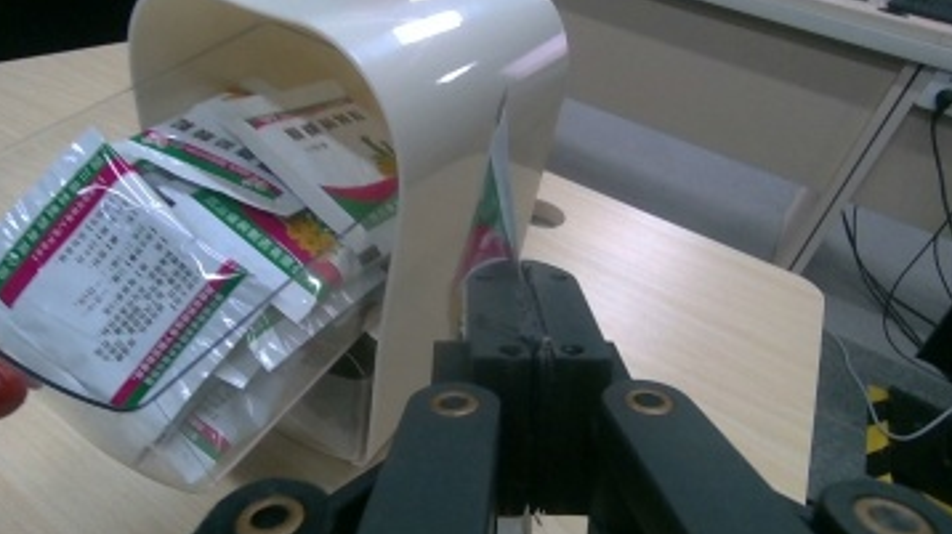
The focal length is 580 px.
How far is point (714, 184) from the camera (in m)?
2.182
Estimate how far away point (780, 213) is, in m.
2.084
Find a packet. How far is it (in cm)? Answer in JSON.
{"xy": [97, 285], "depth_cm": 17.5}
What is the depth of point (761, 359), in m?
0.413
